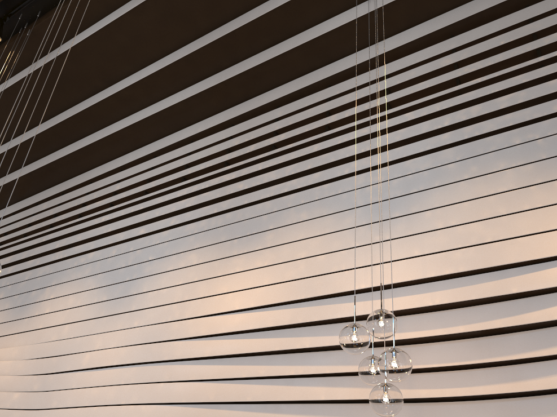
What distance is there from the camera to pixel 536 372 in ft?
9.50

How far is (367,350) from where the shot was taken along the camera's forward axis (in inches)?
136

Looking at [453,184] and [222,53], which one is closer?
[453,184]

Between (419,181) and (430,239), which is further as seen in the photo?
(419,181)

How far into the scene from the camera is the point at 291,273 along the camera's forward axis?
3936mm

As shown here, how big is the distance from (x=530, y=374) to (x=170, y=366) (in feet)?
9.03

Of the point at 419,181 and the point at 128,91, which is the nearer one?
the point at 419,181

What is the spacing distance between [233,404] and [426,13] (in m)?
3.72

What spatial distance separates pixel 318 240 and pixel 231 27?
2471mm

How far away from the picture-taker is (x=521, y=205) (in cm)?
324

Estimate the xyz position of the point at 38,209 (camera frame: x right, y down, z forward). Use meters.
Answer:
(-3.46, 0.02, 7.18)

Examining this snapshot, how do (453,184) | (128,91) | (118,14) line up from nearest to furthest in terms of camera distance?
(453,184) < (118,14) < (128,91)

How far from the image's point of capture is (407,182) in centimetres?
381

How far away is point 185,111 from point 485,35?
3165 mm

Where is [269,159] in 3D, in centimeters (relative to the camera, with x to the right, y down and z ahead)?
(-9, -47, 497)

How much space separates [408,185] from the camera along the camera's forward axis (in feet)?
12.5

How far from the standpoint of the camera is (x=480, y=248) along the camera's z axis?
10.6 feet

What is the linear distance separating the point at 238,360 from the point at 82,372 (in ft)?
5.84

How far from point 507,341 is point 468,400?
0.49m

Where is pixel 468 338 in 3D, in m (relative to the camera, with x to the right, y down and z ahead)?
(1.25, 0.85, 3.21)

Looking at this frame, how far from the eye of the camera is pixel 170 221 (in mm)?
5140

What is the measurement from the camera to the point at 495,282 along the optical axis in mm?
3105

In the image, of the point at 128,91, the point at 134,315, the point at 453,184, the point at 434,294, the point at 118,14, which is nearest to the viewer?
the point at 434,294
